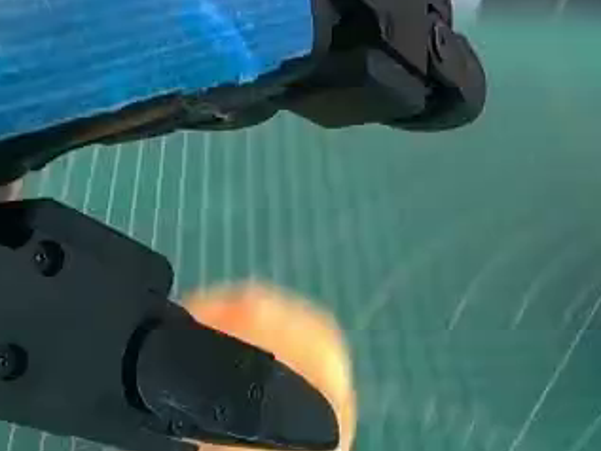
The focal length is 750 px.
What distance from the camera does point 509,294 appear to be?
0.929 feet

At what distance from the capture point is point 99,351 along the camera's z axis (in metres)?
0.09

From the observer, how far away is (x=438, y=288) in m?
0.28

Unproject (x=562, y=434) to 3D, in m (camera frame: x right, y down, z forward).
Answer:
(0.088, 0.070, 0.242)

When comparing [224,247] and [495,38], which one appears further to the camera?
[495,38]

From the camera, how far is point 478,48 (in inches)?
15.86

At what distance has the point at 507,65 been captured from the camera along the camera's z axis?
39.3 centimetres

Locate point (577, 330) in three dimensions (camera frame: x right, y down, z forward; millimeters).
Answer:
(104, 40, 273)

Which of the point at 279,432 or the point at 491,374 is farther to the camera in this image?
the point at 491,374

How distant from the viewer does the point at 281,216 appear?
0.30 m

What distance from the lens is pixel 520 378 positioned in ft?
0.84

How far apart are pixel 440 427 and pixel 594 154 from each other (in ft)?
0.56

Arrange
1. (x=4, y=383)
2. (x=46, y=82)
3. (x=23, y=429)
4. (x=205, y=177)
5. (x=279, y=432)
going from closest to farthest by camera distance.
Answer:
(x=46, y=82) < (x=4, y=383) < (x=279, y=432) < (x=23, y=429) < (x=205, y=177)

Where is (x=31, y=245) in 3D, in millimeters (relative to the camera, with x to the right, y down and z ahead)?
(-30, 2, 84)

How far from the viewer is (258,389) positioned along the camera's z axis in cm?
10.9

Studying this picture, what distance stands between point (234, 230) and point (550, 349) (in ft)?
0.42

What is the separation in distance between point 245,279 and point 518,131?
0.521 feet

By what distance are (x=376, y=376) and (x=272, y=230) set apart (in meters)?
0.08

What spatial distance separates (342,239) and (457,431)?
3.61 inches

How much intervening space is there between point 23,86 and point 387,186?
272 millimetres

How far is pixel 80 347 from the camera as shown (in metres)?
0.09

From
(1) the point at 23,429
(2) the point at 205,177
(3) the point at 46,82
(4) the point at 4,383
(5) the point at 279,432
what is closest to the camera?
(3) the point at 46,82

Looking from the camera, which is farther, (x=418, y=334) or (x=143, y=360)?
(x=418, y=334)
